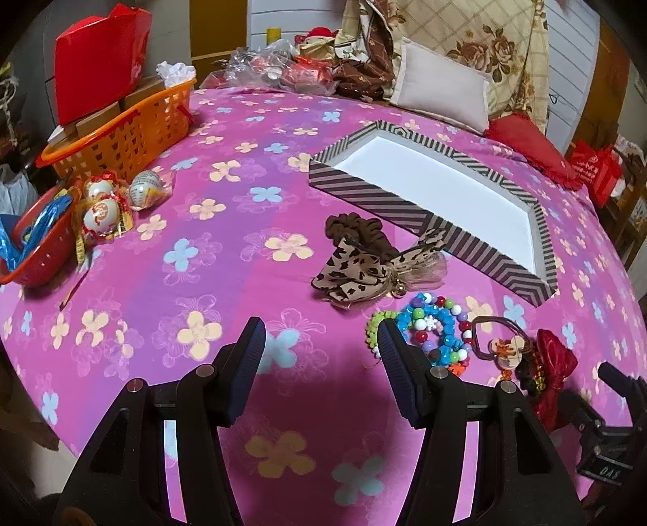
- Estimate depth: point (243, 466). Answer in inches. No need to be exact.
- 5 inches
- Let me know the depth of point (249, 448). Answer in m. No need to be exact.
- 0.13 meters
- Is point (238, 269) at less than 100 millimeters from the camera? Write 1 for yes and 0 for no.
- 0
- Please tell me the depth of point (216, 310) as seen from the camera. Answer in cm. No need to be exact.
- 19 centimeters
